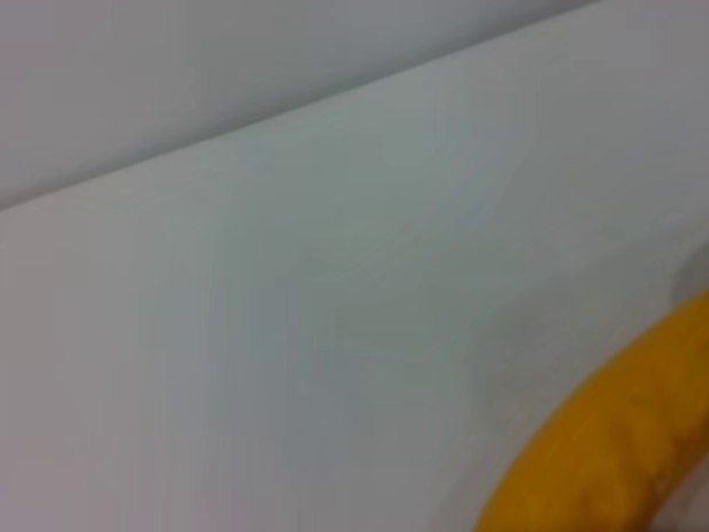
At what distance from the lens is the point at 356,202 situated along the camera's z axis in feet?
1.232

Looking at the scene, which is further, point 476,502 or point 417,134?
point 417,134

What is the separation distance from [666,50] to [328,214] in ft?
0.668

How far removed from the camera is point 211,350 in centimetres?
33.3

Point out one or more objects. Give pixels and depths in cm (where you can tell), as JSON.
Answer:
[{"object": "table", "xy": [267, 281], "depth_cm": 35.4}, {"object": "banana", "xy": [614, 454]}]

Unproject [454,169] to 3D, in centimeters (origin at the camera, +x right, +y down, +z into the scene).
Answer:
(5.3, -5.1, 37.2)

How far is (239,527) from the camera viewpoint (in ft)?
0.883

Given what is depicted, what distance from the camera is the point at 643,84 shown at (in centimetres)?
37.5

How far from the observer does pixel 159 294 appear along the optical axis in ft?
1.204

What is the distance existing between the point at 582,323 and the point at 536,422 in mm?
49

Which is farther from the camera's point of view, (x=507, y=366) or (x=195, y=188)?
(x=195, y=188)

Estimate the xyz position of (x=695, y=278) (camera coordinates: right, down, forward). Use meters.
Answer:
(0.139, 0.005, 0.292)

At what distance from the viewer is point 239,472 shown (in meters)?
0.286

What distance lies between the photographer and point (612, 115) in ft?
1.201

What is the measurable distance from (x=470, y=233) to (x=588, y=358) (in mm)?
86

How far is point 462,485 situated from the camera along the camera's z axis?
26.0 cm

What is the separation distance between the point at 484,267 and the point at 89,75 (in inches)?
9.72

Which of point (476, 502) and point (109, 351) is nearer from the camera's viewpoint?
point (476, 502)
